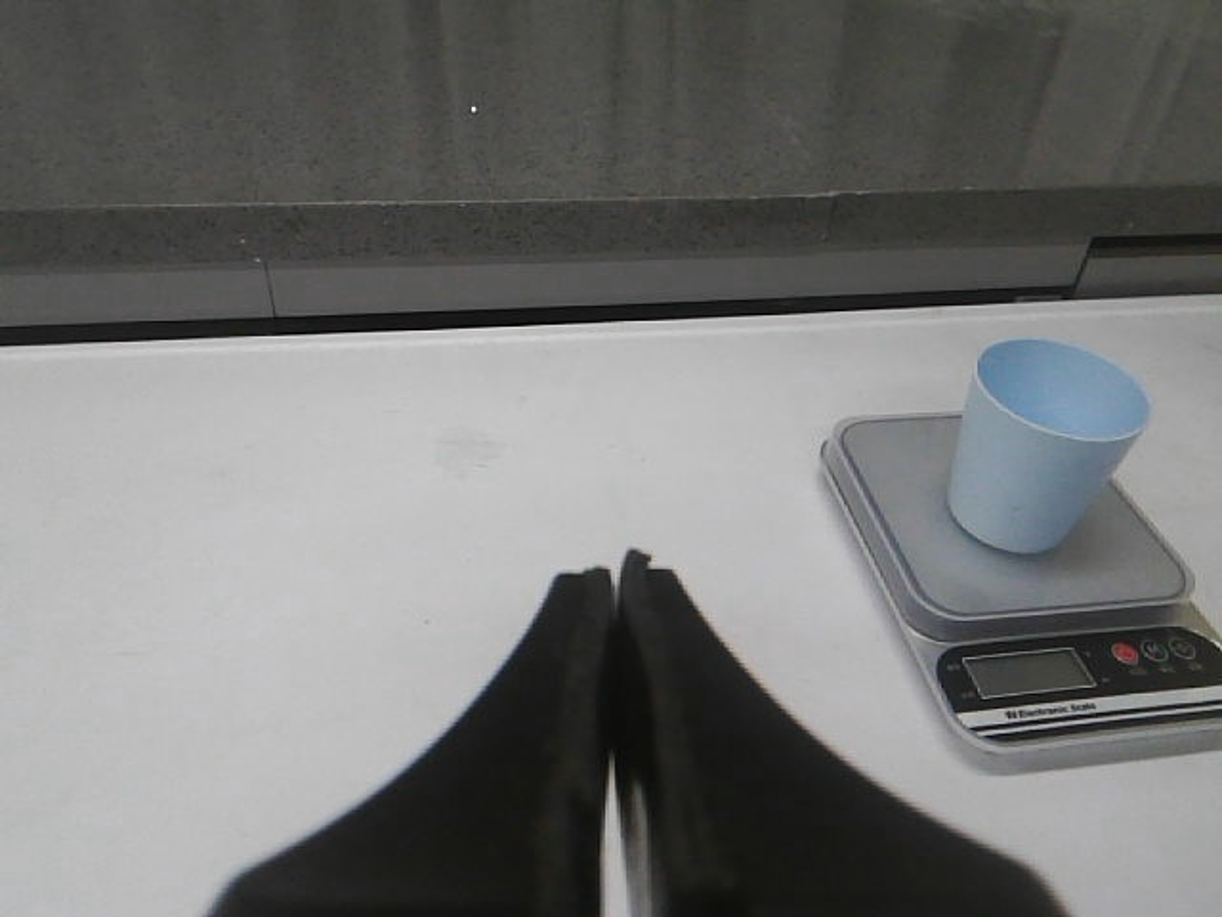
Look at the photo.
The object referred to as the cup is roughly 101 millimeters long.
The z-distance from the camera to the cup is 401 millimeters.
